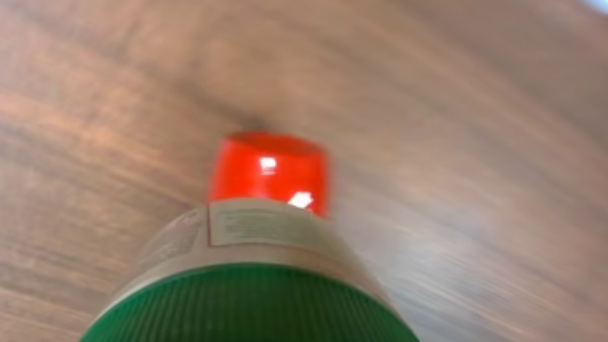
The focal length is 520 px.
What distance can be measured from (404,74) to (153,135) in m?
0.15

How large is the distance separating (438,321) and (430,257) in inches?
1.94

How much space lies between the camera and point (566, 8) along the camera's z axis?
0.36 meters

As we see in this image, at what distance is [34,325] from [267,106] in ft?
0.58

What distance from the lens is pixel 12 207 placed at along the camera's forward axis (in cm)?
25.7

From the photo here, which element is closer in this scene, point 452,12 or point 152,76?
point 152,76

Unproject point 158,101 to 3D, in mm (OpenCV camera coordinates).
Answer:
(-78, -36, 275)

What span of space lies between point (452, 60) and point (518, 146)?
7.9 cm

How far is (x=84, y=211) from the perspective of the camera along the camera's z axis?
270 mm

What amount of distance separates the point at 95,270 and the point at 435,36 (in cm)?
24.1

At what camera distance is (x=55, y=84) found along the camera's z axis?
256mm

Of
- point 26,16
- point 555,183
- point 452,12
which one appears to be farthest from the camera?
point 555,183

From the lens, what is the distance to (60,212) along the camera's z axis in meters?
0.27

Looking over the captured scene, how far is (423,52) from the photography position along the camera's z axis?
0.33 metres

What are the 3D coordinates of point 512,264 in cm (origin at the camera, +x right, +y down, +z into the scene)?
(14.7, 6.7, 37.8)

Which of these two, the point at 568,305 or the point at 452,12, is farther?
the point at 568,305

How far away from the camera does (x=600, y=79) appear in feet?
1.24

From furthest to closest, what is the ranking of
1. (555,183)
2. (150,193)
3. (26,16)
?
(555,183) → (150,193) → (26,16)

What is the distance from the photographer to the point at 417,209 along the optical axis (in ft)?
1.12

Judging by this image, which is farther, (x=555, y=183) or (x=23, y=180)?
(x=555, y=183)

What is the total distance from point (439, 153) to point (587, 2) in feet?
0.47

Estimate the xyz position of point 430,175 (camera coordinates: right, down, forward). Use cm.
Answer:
(8.0, 0.4, 34.2)

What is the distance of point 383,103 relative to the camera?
0.32 m
